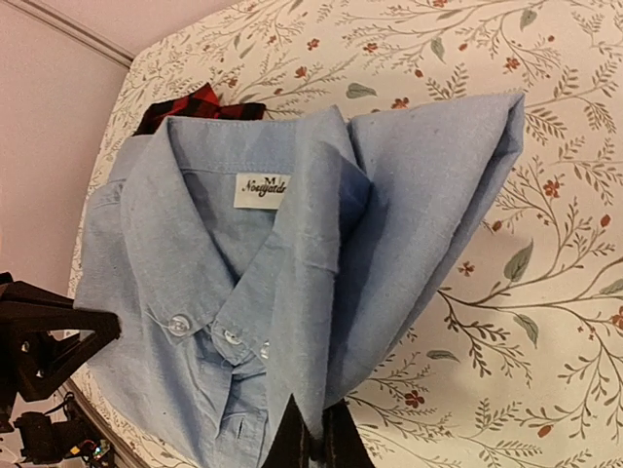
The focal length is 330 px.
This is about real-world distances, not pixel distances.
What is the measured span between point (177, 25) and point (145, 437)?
2.286 feet

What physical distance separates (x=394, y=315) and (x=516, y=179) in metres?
0.188

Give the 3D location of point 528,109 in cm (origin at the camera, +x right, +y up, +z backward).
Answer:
(16.8, 9.5, -21.0)

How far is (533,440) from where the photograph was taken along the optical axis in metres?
0.164

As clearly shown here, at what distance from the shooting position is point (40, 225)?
51.1cm

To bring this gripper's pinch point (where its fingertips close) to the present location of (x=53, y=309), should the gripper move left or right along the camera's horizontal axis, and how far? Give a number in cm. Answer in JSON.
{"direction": "left", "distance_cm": 15.8}

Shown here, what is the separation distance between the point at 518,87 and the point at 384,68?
12.3cm

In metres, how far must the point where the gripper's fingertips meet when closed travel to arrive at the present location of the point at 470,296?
0.160

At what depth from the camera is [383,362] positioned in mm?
233

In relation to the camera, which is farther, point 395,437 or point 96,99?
point 96,99

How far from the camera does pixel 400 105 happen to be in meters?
0.266

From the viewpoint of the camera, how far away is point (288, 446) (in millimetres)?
64

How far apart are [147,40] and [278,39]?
40.9 cm

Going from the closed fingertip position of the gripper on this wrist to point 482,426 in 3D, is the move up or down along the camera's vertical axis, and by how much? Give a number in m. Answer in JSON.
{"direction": "down", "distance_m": 0.084}

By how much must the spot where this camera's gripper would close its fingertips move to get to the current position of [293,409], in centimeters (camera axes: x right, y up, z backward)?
(-0.6, 0.6, 1.6)

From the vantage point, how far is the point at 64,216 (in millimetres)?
557

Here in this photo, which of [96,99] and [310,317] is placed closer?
[310,317]

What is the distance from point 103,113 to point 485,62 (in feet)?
2.409

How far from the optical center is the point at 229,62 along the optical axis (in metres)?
0.401

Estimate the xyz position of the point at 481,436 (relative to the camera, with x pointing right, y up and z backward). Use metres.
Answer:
(0.119, -0.144, -0.184)

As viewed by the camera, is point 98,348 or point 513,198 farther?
point 513,198

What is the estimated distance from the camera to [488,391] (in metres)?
0.190

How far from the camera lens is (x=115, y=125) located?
1.837ft

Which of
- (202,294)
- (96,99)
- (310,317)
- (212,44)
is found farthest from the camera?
(96,99)

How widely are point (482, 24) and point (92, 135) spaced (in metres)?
0.731

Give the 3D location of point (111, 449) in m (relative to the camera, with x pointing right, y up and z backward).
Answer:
(-0.327, -0.352, -0.389)

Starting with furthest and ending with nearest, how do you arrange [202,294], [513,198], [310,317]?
[513,198], [202,294], [310,317]
